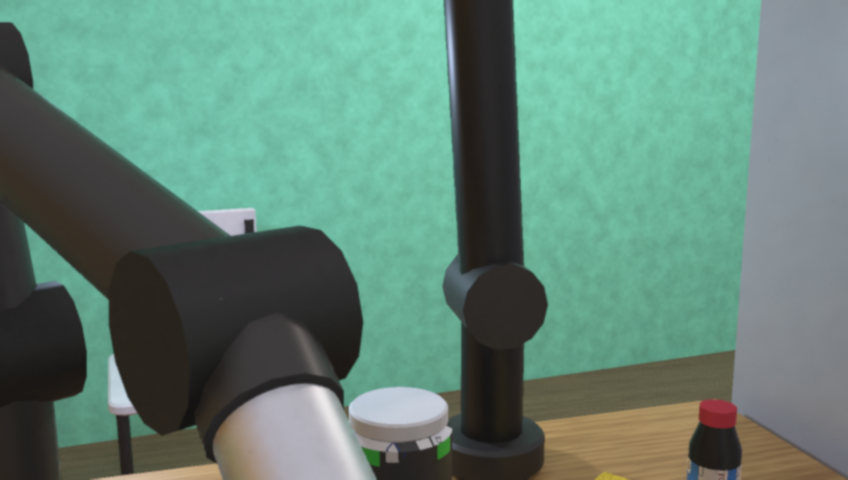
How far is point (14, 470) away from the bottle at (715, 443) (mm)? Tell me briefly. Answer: My estimate is 552 mm.
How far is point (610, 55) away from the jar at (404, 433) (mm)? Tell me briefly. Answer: My estimate is 2877 mm.
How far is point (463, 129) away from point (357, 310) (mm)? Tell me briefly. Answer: My estimate is 350 mm.
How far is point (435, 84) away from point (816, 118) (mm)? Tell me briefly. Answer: My estimate is 2246 mm.
